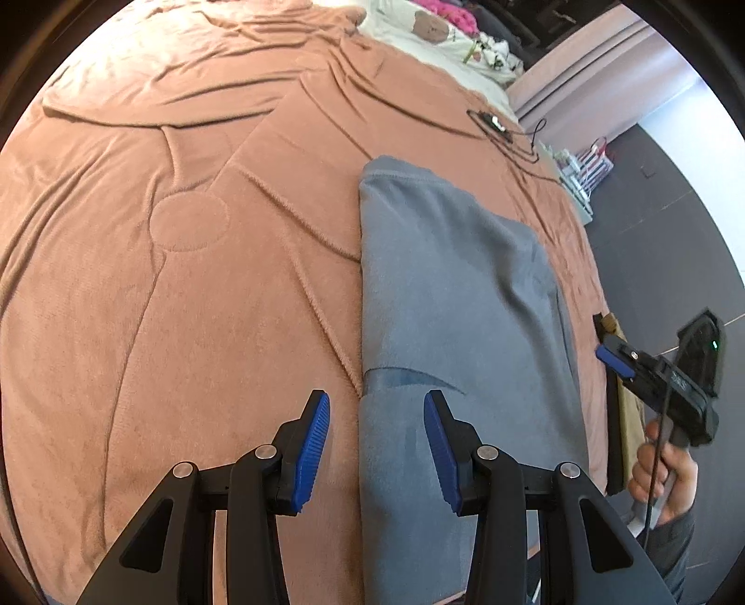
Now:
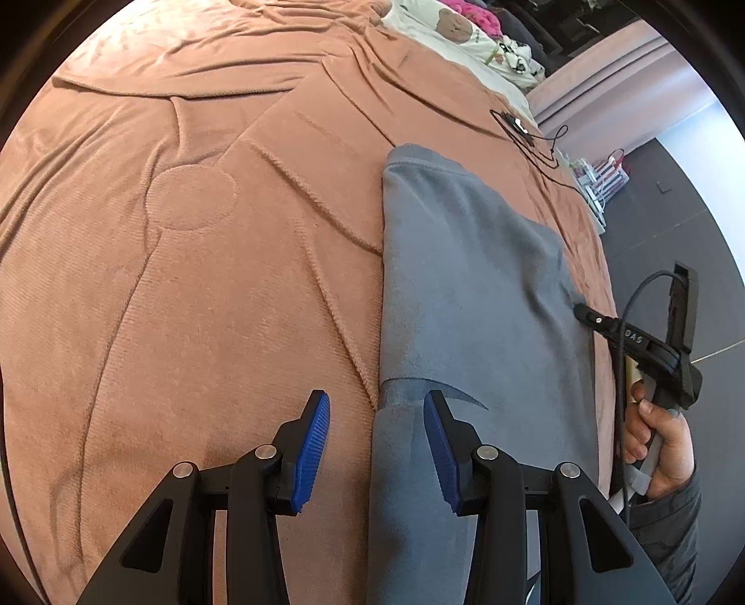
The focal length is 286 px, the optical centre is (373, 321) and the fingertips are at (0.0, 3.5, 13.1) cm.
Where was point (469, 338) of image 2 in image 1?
[443, 331]
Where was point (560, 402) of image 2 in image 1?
[540, 385]
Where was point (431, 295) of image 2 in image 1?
[407, 293]
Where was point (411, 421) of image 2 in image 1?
[394, 408]
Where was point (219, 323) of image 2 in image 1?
[221, 327]
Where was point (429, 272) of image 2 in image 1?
[402, 274]
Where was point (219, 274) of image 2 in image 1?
[218, 286]
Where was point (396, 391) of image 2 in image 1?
[376, 379]
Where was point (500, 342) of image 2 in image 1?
[475, 335]
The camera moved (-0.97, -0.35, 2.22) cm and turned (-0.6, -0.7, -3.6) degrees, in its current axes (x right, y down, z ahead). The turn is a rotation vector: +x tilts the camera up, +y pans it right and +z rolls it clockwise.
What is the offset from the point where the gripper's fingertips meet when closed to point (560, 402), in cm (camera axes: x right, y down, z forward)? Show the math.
Match in image 1: (540, 385)
Lens distortion: too large to triangulate
Depth by eye ≈ 20.5 cm
Right of the camera ≈ 16.4 cm
Down from the camera ≈ 7.1 cm
From the fingertips = (right, down, depth) − fingertips = (16.4, 7.1, 20.5) − (0.0, 3.5, 13.1) = (16.4, 3.6, 7.4) cm
Is that point where the fingertips would close? no
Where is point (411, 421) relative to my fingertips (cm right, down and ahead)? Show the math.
Match in image 1: (394, 408)
Lens distortion: too large to triangulate
Depth by eye ≈ 12.9 cm
Right of the camera ≈ 1.8 cm
Down from the camera ≈ 4.7 cm
From the fingertips = (right, down, depth) − fingertips = (1.8, 4.7, 12.9) − (0.0, 3.5, 13.1) = (1.8, 1.2, -0.2) cm
Is that point where the fingertips would close? maybe
